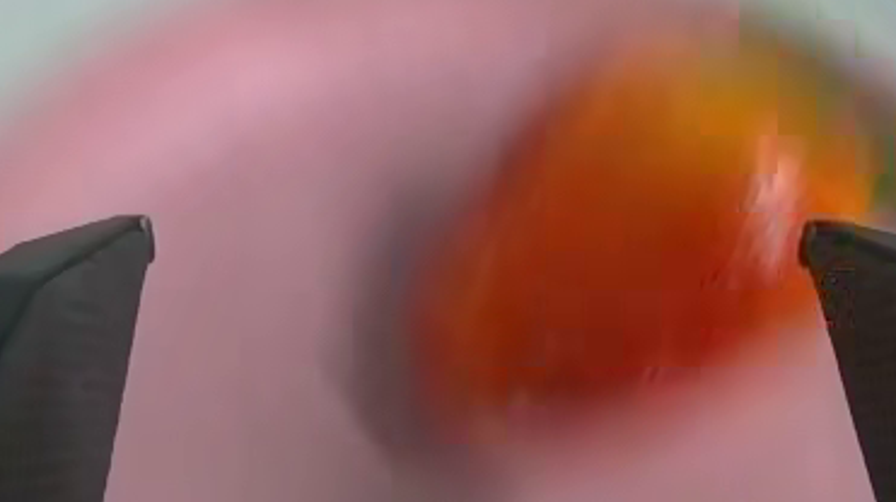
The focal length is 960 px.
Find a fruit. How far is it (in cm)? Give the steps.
Position in the image: (624, 252)
Endpoints: (565, 97), (700, 367)
Apparent size = √((700 − 565)² + (367 − 97)²) = 302 px
Actual size ≈ 4.7 cm
Distance from the camera = focal length × actual size ÷ apparent size = 960 × 4.7 ÷ 302 = 14.9 cm
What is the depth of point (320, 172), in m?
0.196
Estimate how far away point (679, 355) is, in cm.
14.8
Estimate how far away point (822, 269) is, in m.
0.101
